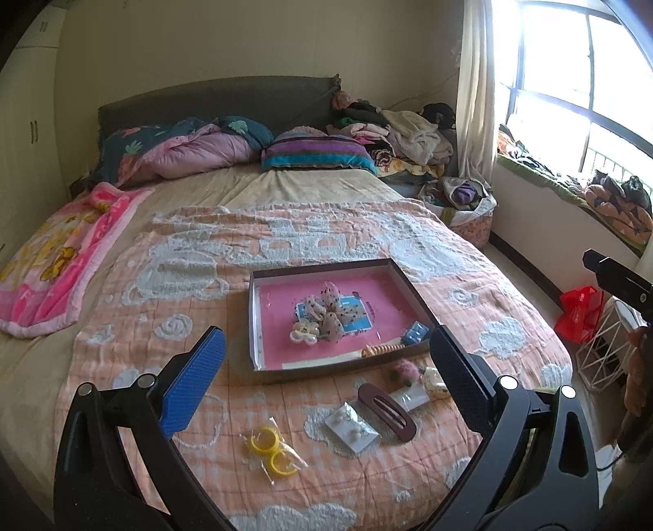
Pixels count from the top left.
Depth to the comb at (379, 350), please.
0.364 metres.

Depth to the folded quilt at (196, 151), please.
1.100 metres.

Depth to the brown hair clip at (385, 410), please.
0.286 metres.

Depth to the earring card at (352, 427), please.
0.271 metres.

Depth to the spotted bow at (330, 310), please.
0.427 metres.

Depth to the pink pom at (404, 371), please.
0.325 metres.

